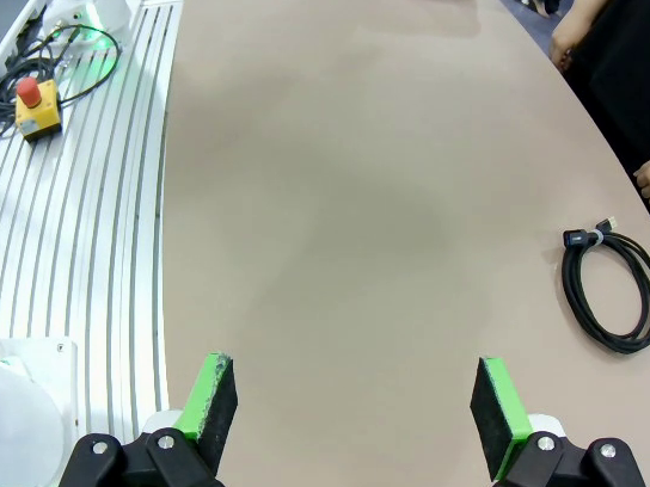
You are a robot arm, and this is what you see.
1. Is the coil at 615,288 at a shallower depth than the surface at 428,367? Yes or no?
No.
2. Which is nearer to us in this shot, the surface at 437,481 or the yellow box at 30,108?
The surface at 437,481.
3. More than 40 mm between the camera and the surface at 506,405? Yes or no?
Yes.
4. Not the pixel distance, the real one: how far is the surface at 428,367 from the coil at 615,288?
25.4 cm.
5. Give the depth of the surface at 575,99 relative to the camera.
57.9 cm.
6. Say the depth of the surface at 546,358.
36.0 cm.
